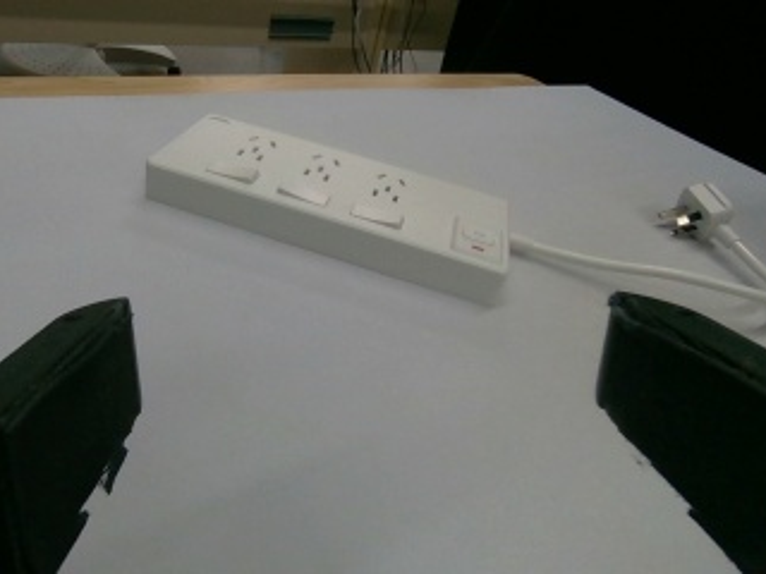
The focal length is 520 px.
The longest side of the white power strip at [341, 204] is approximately 20.9cm.
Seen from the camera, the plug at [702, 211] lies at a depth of 37.8cm.
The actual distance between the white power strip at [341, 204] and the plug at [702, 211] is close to 28.1cm.
